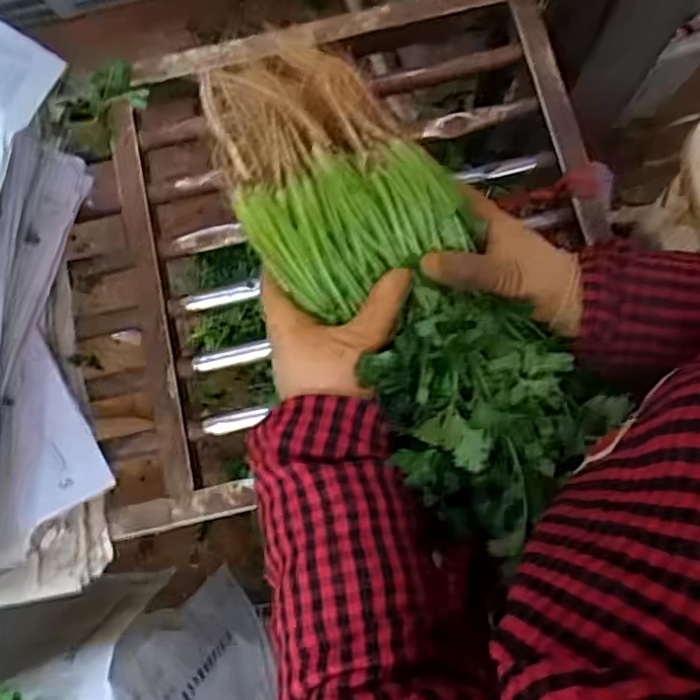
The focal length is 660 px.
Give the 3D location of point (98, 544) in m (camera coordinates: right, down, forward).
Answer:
(-0.212, 0.164, 0.558)

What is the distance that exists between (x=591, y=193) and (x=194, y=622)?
65.8 cm

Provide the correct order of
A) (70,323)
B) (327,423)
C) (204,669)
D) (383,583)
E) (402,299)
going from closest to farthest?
1. (383,583)
2. (327,423)
3. (402,299)
4. (70,323)
5. (204,669)

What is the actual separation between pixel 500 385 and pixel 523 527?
8.9cm

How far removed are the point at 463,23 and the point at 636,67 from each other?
25.6cm

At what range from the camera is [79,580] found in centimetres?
54.6

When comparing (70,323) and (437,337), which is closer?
(437,337)

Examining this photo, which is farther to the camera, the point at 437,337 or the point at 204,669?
the point at 204,669

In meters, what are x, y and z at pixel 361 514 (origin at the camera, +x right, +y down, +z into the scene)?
(0.006, 0.091, 0.362)

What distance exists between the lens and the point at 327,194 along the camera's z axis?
0.438m

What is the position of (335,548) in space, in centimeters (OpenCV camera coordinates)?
(-0.8, 10.5, 35.1)

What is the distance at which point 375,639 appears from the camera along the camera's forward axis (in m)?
0.329

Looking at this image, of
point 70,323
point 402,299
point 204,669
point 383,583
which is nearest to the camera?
point 383,583

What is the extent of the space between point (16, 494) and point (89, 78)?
0.416m

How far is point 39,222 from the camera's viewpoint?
55.0 centimetres

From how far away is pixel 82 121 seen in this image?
2.178ft

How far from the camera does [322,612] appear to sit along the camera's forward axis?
341mm

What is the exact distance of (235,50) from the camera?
2.243 ft

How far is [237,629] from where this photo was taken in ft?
2.965

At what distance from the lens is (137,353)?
0.628 meters

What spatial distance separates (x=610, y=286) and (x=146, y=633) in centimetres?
54.2

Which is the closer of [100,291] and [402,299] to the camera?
[402,299]

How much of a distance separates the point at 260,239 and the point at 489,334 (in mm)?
171
